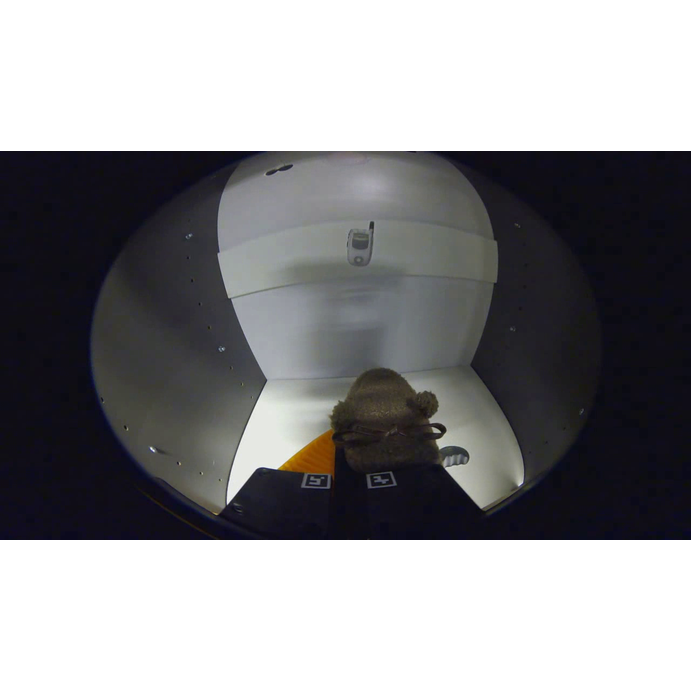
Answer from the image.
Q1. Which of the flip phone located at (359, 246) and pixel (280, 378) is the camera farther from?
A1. pixel (280, 378)

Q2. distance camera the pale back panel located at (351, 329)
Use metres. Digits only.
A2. 0.214

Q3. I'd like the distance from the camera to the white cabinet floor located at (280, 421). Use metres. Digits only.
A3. 0.202

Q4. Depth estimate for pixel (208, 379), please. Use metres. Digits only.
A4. 0.144

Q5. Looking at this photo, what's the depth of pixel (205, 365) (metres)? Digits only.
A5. 0.142

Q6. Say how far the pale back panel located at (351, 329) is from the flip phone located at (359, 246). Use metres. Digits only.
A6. 0.112

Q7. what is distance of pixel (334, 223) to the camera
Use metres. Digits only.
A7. 0.130

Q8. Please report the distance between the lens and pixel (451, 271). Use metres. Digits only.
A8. 0.158

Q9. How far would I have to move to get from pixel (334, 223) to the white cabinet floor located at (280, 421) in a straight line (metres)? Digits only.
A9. 0.271

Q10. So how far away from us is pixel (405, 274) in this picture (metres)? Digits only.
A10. 0.167

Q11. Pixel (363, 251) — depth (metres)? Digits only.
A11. 0.152

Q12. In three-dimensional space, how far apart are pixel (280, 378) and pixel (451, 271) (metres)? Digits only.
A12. 0.301

